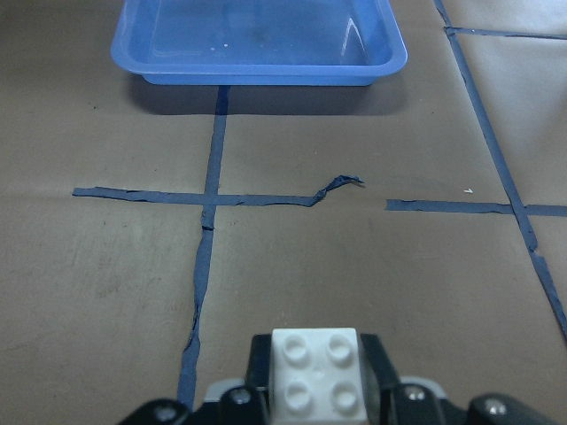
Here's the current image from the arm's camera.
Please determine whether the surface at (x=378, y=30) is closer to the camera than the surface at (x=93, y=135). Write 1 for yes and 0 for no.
0

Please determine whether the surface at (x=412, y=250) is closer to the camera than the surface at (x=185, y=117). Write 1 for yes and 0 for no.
1

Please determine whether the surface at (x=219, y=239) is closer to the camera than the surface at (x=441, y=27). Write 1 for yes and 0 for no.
1

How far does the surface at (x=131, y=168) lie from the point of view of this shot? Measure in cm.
32.3 centimetres

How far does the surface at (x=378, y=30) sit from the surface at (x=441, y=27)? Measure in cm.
10.7 centimetres

